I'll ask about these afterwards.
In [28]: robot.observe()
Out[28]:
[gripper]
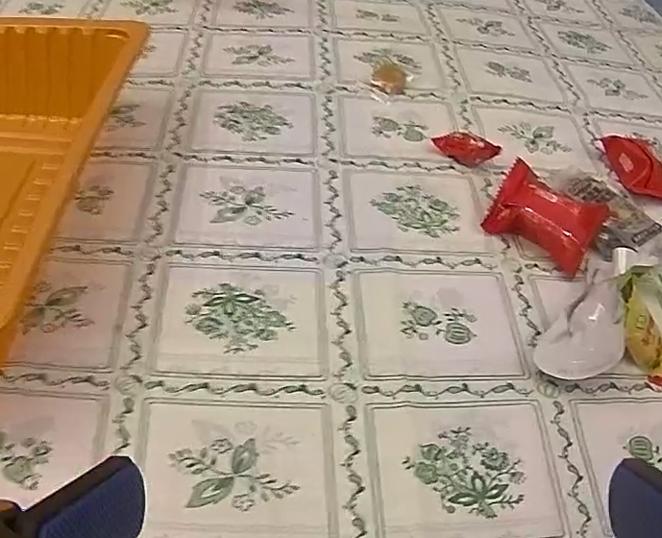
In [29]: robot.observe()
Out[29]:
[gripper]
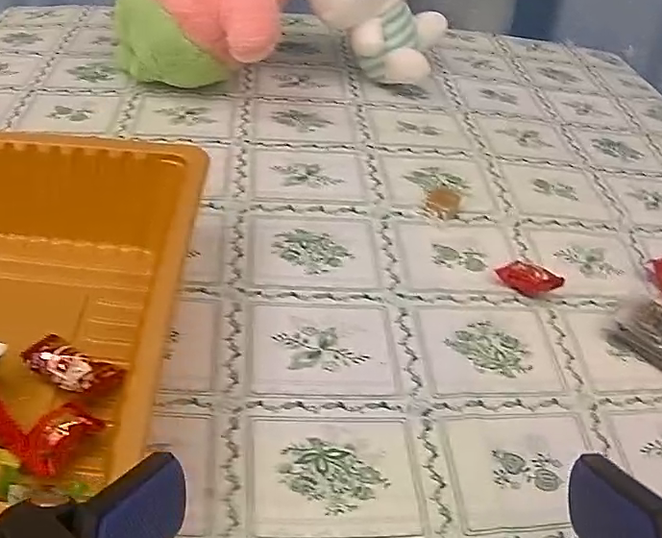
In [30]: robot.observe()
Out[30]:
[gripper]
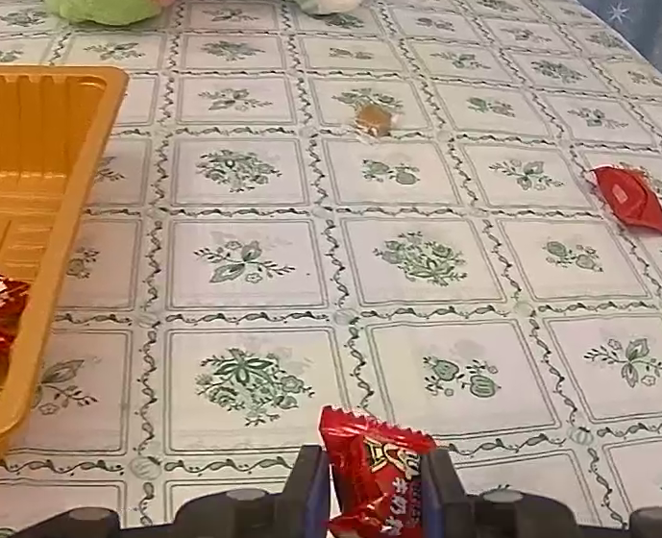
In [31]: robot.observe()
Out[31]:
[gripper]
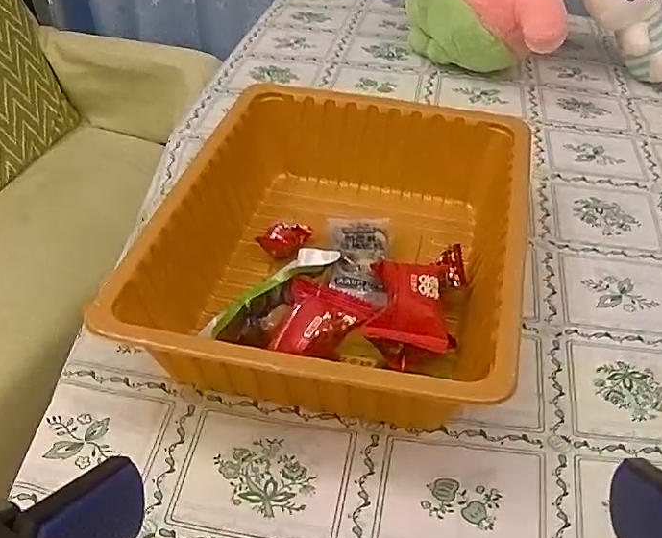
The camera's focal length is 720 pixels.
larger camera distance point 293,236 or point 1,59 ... Point 1,59.
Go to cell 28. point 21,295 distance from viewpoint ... 27.2 cm.
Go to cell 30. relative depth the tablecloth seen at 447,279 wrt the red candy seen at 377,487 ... 25.9 cm.
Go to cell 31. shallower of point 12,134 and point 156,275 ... Point 156,275.
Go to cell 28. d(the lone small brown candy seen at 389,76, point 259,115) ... 10.5 cm.
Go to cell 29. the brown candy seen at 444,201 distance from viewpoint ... 52.7 cm.
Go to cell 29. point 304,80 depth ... 68.7 cm.
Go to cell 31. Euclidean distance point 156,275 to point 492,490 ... 21.9 cm.
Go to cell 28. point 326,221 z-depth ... 42.1 cm.
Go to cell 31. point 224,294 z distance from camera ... 46.2 cm.
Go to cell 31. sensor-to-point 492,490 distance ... 35.0 cm.
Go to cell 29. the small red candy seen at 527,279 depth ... 46.4 cm.
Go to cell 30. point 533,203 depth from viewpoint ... 47.5 cm.
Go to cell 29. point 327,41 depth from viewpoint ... 77.9 cm.
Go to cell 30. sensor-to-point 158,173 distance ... 45.2 cm.
